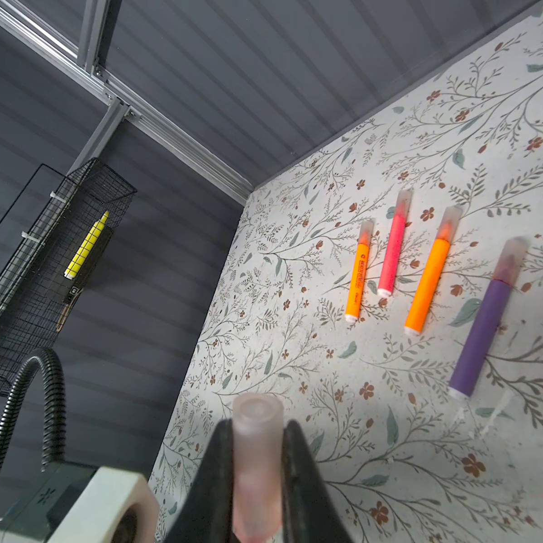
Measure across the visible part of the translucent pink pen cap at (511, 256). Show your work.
Actual span ≈ 4.2 cm
Edge pixels: (502, 281), (519, 237)
Span in pixels = √((519 - 502)² + (281 - 237)²) = 47 px
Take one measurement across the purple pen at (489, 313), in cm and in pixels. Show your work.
Actual span ≈ 14.1 cm
Edge pixels: (456, 399), (519, 237)
Span in pixels = √((519 - 456)² + (399 - 237)²) = 174 px
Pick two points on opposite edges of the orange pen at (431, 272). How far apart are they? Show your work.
Actual span ≈ 13.6 cm
Edge pixels: (410, 335), (454, 206)
Span in pixels = √((454 - 410)² + (335 - 206)²) = 136 px
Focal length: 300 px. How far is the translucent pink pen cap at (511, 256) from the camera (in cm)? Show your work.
Depth = focal length · actual span / span in pixels = 300 · 4.2 / 47 = 26.8 cm
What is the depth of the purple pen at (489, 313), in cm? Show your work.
Depth = focal length · actual span / span in pixels = 300 · 14.1 / 174 = 24.3 cm
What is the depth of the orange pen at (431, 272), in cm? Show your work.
Depth = focal length · actual span / span in pixels = 300 · 13.6 / 136 = 30.0 cm
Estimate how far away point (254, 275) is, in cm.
61.7
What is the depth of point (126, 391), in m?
0.64
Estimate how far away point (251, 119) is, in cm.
68.9
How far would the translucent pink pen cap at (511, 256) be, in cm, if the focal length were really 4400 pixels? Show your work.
Depth = focal length · actual span / span in pixels = 4400 · 4.2 / 47 = 393.2 cm
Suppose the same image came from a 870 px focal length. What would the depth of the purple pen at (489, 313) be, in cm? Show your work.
Depth = focal length · actual span / span in pixels = 870 · 14.1 / 174 = 70.5 cm
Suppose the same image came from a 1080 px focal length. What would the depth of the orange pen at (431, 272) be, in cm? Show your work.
Depth = focal length · actual span / span in pixels = 1080 · 13.6 / 136 = 108.0 cm
